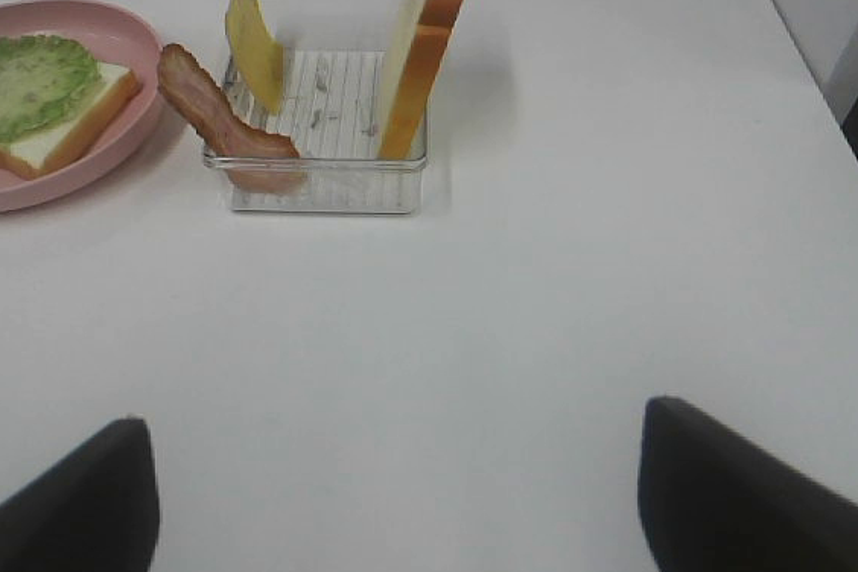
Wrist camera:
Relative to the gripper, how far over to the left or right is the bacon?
Left by 105mm.
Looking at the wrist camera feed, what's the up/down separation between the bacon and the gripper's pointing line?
Up by 10mm.
